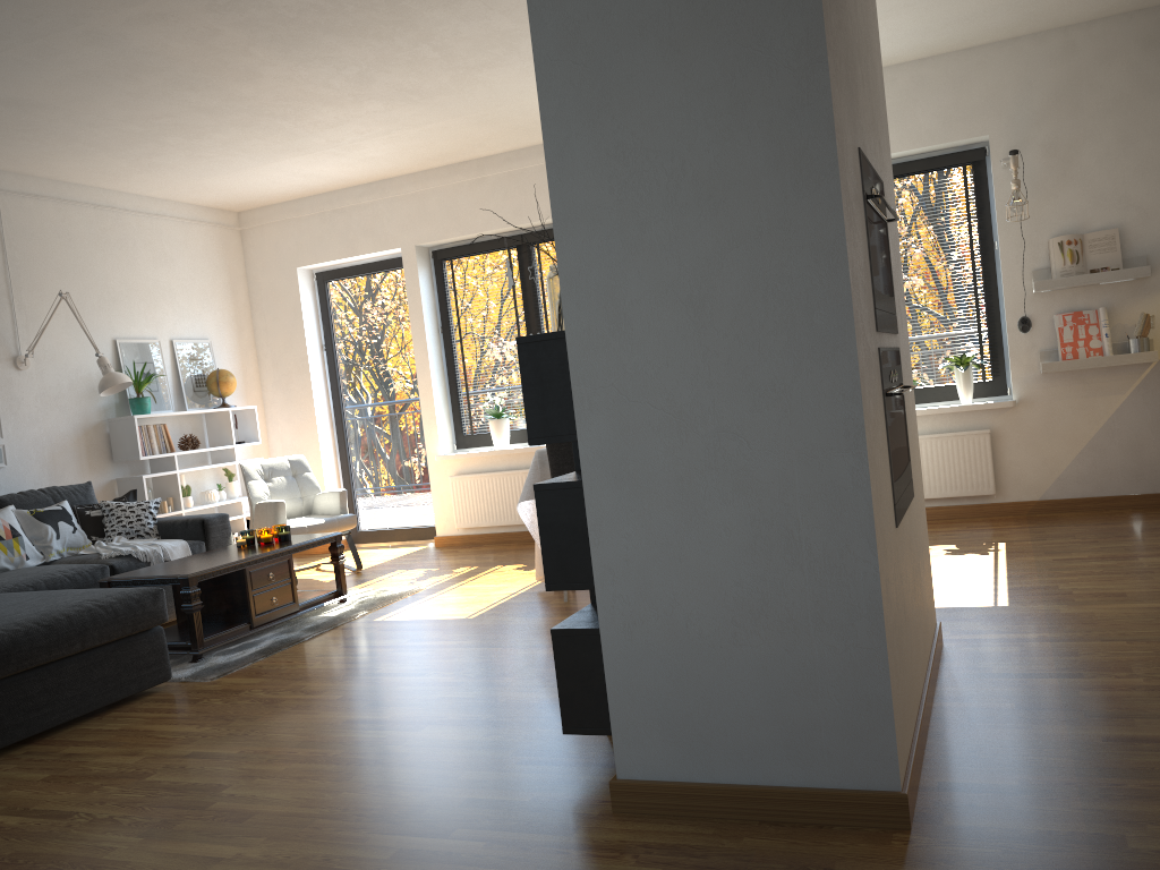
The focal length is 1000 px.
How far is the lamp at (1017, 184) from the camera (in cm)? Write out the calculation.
Endpoints: (1011, 149), (1018, 222)
Actual size ≈ 42.0 cm
Size in the image = √((1018 - 1011)² + (222 - 149)²) = 73 px
Distance from the camera = focal length · actual size / size in the image = 1000 · 42.0 / 73 = 575.3 cm
